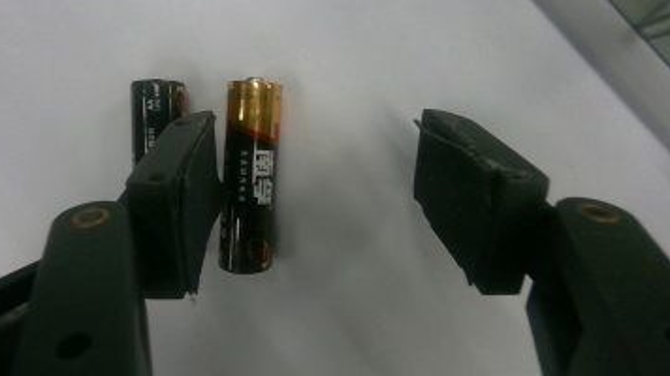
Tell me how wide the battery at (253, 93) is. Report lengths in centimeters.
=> About 1.3 centimeters.
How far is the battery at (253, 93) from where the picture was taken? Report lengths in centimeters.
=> Depth: 10.2 centimeters.
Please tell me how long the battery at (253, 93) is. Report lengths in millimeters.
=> 50 millimeters, roughly.
